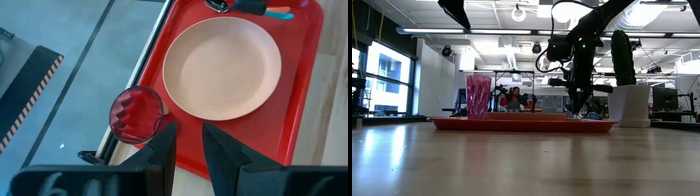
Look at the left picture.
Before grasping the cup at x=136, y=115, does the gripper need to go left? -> Yes.
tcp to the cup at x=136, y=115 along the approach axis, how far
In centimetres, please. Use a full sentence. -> The along-axis distance from the fingertips to the cup at x=136, y=115 works out to 17.3 centimetres.
